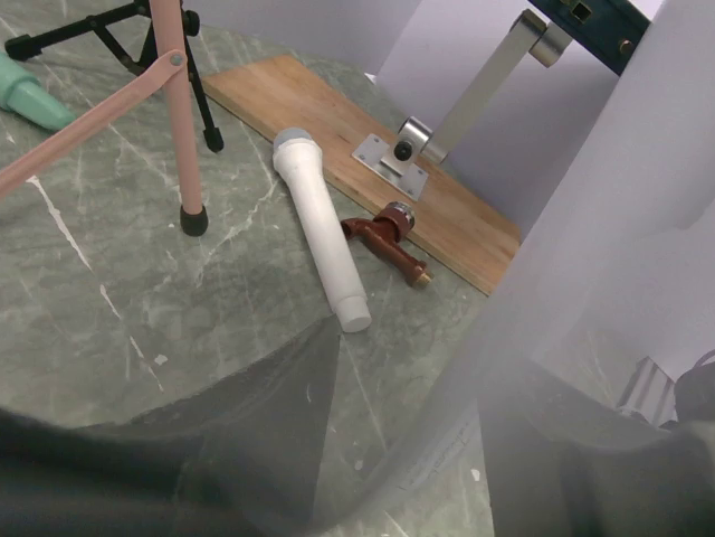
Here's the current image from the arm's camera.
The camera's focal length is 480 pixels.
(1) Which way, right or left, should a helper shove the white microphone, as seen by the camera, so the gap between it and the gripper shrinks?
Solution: right
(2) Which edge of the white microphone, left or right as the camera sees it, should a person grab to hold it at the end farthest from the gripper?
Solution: left
